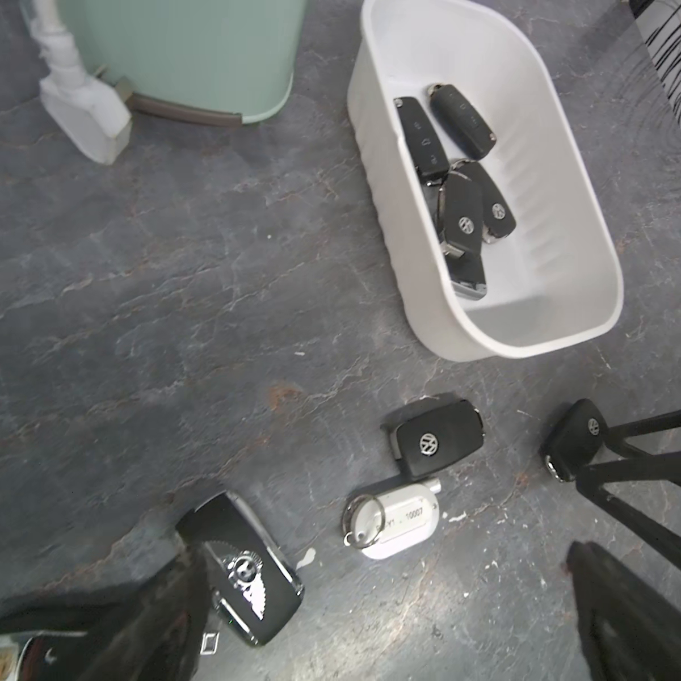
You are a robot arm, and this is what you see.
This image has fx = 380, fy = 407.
Query: If this image were projected onto a thin screen and watched from behind the screen, would the crest-badged key at (4, 658) appear to the right or left of the winged badge at (247, 575)?
Result: right
Query: If this shot were printed on clear film and looked at from the back, would the winged badge at (247, 575) appear on the left or right of the crest-badged key at (4, 658)?
Result: left
